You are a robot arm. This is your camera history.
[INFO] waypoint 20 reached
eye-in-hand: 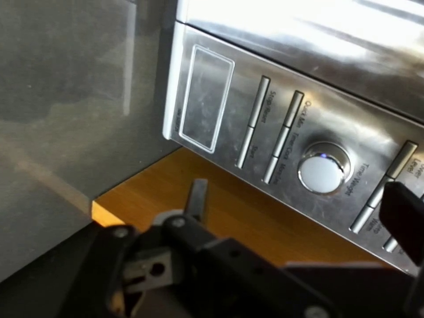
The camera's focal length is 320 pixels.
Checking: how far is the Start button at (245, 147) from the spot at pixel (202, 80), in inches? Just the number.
2.1

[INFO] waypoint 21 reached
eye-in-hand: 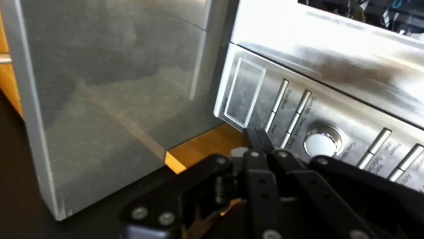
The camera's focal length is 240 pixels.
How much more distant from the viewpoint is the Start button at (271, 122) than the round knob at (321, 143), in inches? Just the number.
1.7

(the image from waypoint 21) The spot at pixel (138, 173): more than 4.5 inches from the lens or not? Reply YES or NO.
YES.

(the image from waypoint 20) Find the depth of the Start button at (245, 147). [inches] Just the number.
8.5

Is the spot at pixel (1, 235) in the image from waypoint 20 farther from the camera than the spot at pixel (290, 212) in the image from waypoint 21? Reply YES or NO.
YES.

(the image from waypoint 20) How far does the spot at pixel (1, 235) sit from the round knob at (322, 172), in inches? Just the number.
7.5

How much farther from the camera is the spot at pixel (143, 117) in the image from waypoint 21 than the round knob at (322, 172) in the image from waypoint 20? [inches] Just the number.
2.4

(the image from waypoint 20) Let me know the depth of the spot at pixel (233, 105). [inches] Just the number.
8.2

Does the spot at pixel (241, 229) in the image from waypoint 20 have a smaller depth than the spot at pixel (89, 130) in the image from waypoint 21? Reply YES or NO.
NO.

